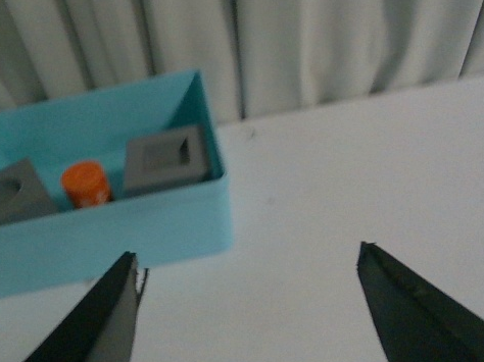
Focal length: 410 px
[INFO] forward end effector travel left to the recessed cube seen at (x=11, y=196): 281 mm
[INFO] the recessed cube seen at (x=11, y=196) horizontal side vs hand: Left
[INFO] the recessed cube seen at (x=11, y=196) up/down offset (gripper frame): 175 mm down
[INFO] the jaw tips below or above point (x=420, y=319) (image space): Above
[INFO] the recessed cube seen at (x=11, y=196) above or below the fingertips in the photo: Above
